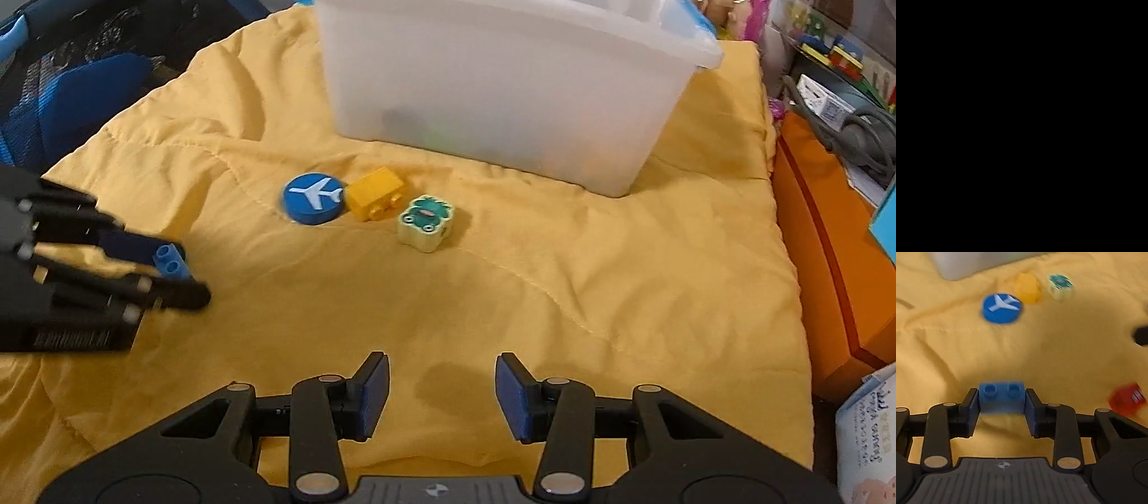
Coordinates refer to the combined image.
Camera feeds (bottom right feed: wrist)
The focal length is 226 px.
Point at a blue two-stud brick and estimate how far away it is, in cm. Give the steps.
Location: (1001, 396)
Endpoints: (1002, 382), (1002, 414)
Span in pixels = 414 - 382 = 32 px
Actual span ≈ 2.1 cm
Distance = focal length × actual span / span in pixels = 226 × 2.1 / 32 = 14.8 cm
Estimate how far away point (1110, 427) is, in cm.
7.8
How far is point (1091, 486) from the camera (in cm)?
4.9
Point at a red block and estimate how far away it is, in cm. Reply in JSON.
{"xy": [1126, 398], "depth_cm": 14.2}
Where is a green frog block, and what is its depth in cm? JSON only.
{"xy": [1059, 285], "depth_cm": 23.3}
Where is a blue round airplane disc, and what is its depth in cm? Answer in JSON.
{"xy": [1002, 308], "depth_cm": 21.5}
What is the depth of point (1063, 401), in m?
0.163
